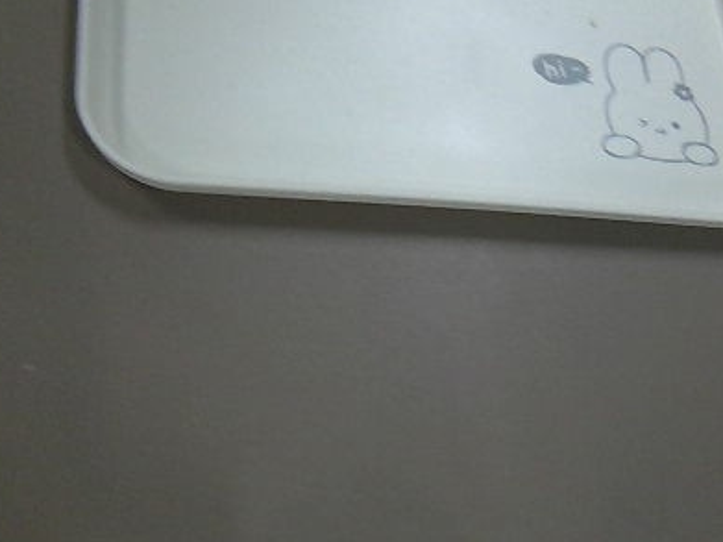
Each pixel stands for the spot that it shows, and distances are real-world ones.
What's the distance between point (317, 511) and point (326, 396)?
1.7 inches
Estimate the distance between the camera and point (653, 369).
13.8 inches
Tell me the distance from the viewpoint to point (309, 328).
13.4 inches
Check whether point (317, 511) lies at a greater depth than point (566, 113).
no
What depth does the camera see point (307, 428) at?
12.8 inches
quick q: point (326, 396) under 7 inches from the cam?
no
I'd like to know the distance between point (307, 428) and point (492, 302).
3.6 inches
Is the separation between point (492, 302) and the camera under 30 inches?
yes
